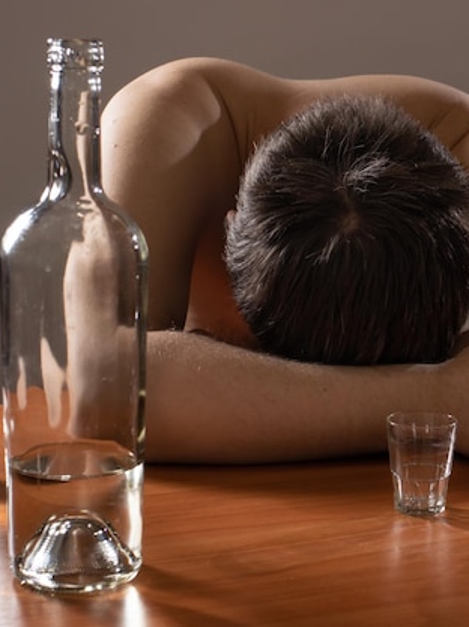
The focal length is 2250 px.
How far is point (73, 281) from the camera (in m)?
1.38
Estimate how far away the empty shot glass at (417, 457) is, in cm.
153.1
